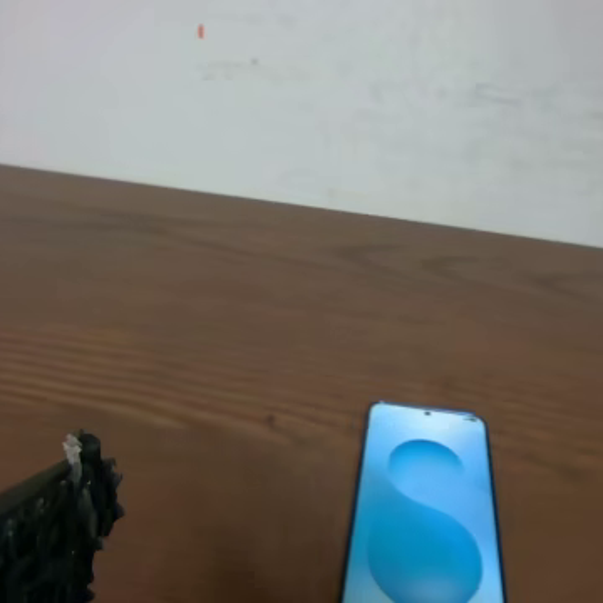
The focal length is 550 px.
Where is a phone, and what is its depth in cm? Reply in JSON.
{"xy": [422, 555], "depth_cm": 25.9}
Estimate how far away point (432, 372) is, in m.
0.388
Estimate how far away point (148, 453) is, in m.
0.300
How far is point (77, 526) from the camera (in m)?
0.089
